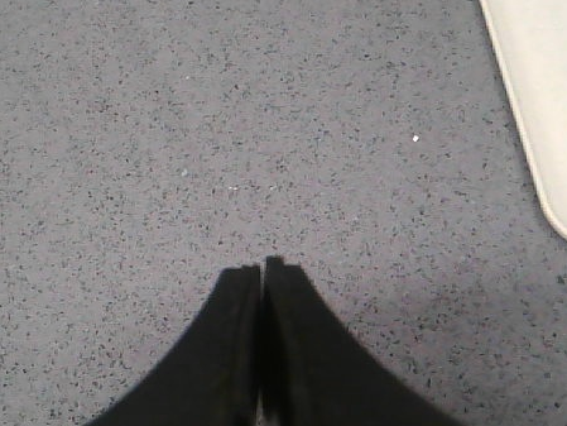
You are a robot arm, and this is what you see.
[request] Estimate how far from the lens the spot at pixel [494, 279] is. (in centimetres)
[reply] 33.2cm
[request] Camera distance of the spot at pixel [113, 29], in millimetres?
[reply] 450mm
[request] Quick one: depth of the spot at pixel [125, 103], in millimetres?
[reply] 420mm
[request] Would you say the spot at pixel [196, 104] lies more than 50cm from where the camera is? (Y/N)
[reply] N
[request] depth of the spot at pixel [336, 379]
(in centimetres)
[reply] 8.1cm
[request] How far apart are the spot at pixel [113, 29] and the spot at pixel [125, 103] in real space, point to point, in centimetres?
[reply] 7.0cm
